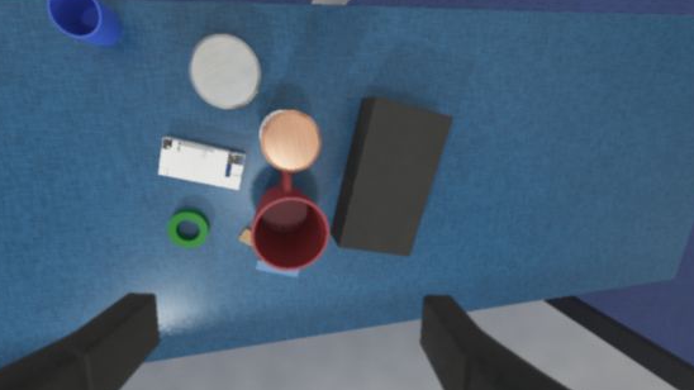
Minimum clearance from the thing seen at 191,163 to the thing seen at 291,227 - 3.3 cm
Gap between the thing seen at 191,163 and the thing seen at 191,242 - 4.6 cm
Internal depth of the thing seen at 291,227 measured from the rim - 10.6 cm
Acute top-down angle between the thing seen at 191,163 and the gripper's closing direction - 14°
